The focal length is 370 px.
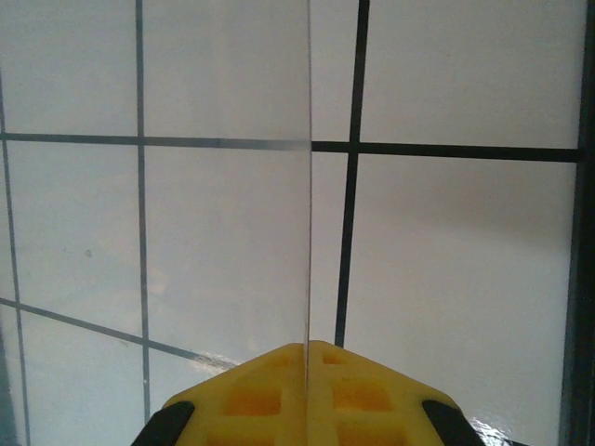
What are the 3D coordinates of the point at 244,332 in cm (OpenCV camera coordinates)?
(-2.3, 4.6, 16.1)

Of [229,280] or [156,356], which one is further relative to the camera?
[156,356]

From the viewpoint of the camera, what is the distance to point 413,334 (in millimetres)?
135

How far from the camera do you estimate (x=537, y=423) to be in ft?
0.41

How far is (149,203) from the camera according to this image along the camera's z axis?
171mm

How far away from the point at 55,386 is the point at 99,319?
64 mm

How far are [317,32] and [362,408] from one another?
0.399ft

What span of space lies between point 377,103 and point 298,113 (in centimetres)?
3.0

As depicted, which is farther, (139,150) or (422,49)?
(139,150)

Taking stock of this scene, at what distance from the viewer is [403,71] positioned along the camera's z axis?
0.404 feet

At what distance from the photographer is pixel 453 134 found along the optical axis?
4.74 inches

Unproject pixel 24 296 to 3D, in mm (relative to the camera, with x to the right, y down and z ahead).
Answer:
(-163, 42, 217)

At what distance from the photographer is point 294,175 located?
142 millimetres

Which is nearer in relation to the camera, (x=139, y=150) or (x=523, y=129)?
(x=523, y=129)

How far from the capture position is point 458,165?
121 millimetres

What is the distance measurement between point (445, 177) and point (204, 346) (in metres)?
0.13

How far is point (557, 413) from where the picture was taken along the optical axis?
0.12 metres

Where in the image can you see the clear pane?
(307, 233)
